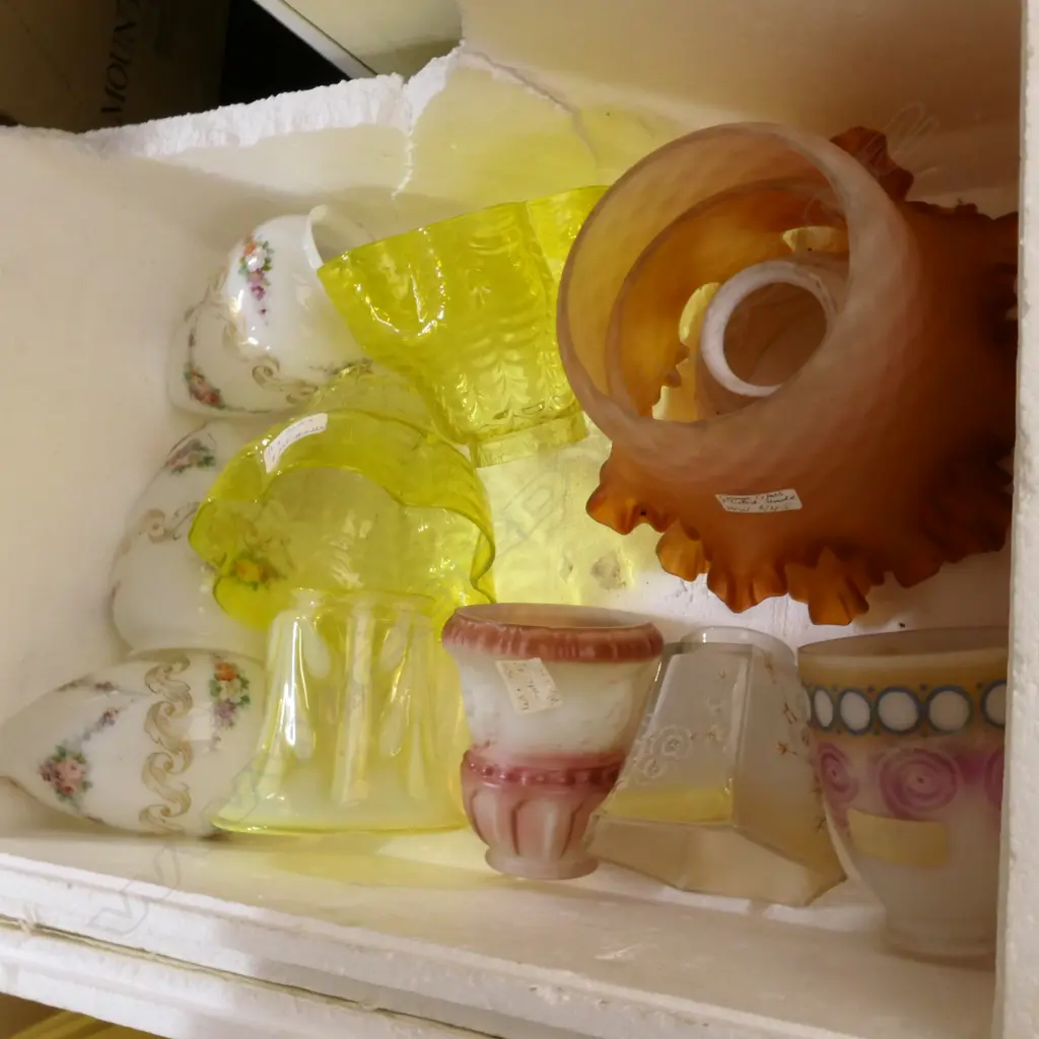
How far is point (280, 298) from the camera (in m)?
0.726
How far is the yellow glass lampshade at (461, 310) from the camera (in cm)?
66.2
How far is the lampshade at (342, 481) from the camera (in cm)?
69.4
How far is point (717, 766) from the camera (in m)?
0.624
